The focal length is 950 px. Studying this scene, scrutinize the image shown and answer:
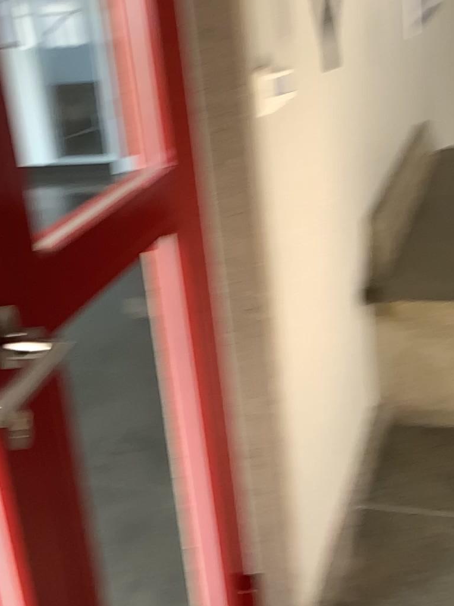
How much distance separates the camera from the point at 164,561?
232 cm

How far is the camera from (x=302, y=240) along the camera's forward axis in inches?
83.6

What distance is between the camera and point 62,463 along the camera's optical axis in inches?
43.9

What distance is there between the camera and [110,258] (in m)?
1.27

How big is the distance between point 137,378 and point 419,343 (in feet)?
3.42

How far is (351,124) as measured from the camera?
2.59 meters

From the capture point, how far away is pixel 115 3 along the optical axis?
1320 mm

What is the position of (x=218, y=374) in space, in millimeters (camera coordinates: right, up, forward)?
(-15, -121, 1639)

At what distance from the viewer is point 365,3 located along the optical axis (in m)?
2.82

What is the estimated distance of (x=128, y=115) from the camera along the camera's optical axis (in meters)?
1.37

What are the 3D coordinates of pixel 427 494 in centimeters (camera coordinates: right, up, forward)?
(52, -49, 249)

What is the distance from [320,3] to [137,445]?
1364 millimetres

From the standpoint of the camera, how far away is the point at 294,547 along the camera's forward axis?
189cm

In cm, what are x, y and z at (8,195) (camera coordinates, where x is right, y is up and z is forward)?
(-23, 11, 101)
